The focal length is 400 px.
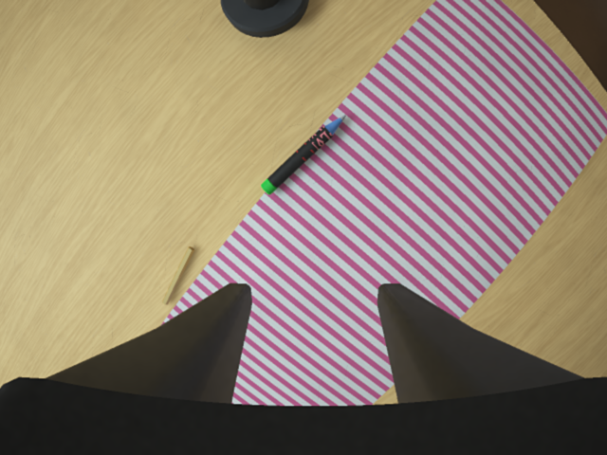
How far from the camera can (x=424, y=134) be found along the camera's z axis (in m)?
0.371

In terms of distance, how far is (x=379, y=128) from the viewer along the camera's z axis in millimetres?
374

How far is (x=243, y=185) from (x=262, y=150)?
1.58 inches

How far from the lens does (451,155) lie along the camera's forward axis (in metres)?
0.371

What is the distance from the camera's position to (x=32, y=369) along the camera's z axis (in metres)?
0.463

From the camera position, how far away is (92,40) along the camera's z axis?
38.7cm

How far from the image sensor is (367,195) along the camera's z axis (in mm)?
385

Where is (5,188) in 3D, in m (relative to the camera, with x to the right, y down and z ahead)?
(-0.401, -0.052, 0.425)

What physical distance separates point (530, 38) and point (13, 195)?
0.653 metres

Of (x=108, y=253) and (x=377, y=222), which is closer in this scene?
(x=377, y=222)

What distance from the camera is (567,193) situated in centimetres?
36.5

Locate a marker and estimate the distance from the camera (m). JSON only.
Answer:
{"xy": [301, 156], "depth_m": 0.371}

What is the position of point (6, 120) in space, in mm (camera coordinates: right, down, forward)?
(-399, -141, 412)

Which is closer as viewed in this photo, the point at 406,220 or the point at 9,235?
the point at 406,220

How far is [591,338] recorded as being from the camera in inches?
15.12

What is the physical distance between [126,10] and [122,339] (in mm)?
390

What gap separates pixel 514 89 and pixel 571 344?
1.010ft
